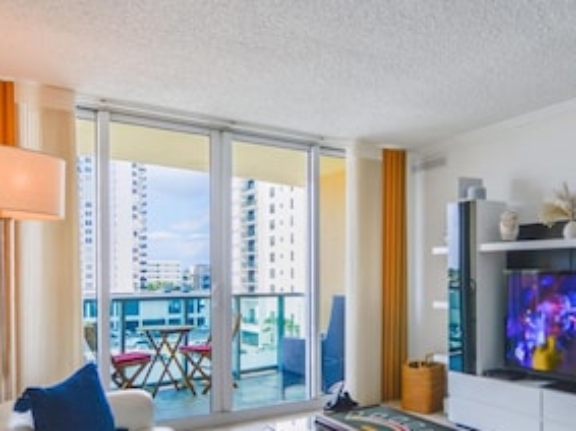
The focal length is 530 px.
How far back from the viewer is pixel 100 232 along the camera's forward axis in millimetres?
3897

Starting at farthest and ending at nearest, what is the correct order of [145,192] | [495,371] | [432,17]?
[145,192]
[495,371]
[432,17]

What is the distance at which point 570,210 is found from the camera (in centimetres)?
328

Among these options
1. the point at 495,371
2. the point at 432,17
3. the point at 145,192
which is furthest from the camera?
the point at 145,192

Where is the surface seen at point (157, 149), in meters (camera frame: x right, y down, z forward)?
(-0.95, -0.46, 4.29)

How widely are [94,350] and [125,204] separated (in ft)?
3.52

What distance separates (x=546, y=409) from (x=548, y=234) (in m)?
1.19

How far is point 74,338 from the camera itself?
352cm

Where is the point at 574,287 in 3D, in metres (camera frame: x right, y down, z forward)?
(1.79, 0.45, 3.08)

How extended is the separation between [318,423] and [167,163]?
2480mm

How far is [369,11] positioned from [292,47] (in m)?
0.54

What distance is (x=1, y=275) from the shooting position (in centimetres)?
302

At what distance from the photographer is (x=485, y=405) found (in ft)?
11.2

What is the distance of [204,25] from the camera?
2.76 m

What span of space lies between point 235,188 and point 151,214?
26.4 inches

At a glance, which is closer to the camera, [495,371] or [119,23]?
[119,23]

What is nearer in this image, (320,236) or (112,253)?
(112,253)

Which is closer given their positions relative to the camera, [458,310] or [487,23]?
[487,23]

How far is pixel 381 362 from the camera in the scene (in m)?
4.58

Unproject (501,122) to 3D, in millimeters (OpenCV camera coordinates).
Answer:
(1694, -709, 4121)

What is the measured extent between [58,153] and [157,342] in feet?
5.52

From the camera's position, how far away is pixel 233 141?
4421 millimetres

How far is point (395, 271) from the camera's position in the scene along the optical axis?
478 cm
